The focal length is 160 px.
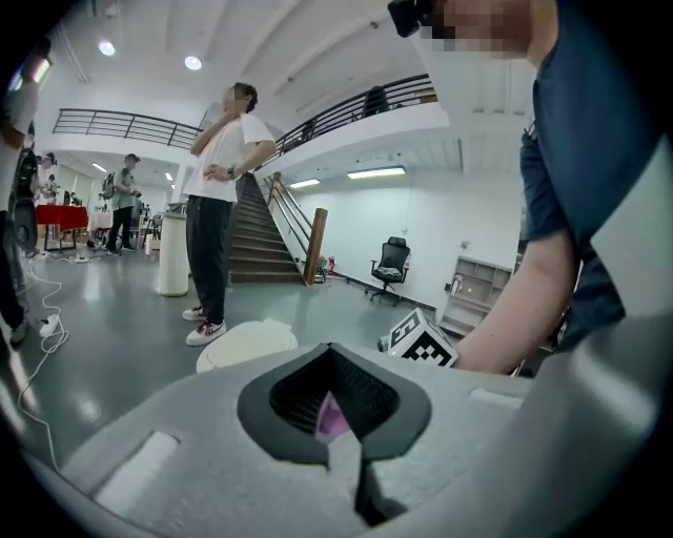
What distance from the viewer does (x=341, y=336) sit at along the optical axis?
134.4 cm

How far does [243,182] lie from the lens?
151.9 cm

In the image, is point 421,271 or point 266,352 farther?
point 421,271

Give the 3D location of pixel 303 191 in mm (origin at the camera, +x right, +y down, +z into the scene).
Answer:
(-1006, -2445, 4775)

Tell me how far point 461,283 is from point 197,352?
3.12 meters

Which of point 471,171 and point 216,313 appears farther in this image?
point 471,171

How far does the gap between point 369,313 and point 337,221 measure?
2588 mm

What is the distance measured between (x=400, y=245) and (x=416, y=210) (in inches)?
28.25

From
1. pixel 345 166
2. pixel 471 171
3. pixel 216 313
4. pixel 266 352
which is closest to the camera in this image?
pixel 266 352

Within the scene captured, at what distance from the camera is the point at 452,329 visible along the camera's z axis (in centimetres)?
214.2

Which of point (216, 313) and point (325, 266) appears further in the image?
point (325, 266)

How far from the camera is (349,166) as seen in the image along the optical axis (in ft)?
10.44

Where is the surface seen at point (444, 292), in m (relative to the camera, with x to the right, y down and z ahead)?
(1.817, 0.417, 2.321)

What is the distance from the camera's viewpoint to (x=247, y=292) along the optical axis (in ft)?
5.62

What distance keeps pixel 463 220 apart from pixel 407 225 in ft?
3.19

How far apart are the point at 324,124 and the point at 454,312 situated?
4359 mm

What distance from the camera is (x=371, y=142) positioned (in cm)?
190.4

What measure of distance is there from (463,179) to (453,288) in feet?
6.12

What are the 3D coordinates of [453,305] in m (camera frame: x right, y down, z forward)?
(1.907, 0.605, 2.168)

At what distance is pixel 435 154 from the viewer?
2.01 meters

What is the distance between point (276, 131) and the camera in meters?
4.75

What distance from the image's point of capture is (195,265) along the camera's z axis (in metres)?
0.72

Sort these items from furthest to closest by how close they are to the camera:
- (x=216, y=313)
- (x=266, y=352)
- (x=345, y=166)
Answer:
1. (x=345, y=166)
2. (x=216, y=313)
3. (x=266, y=352)
